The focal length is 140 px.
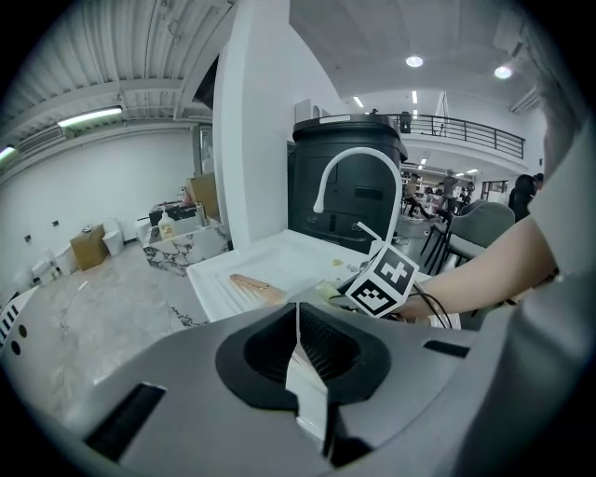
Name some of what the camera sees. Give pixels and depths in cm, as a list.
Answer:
- pan handle [256, 285]: 36.7 cm

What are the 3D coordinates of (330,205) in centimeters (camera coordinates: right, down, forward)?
(16.1, -14.6, 65.7)

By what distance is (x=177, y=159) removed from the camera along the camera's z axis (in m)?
2.531

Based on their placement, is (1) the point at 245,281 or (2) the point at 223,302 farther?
(1) the point at 245,281

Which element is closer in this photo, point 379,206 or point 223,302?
point 223,302

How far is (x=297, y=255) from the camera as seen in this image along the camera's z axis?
1.856 ft

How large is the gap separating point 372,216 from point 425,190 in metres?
5.764

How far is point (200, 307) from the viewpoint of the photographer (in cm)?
77.4

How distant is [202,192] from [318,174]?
4.275 feet

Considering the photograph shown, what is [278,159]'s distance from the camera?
593mm

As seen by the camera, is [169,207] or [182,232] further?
[169,207]

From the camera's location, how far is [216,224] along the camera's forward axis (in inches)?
31.14

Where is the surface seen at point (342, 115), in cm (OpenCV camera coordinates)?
(17.9, -47.0, 43.8)

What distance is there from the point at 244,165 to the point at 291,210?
14.85 inches

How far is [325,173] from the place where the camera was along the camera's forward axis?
355 millimetres

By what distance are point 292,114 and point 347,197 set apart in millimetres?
1864

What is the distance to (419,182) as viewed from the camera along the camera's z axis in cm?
396.4

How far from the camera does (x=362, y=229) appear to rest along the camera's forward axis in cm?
61.7
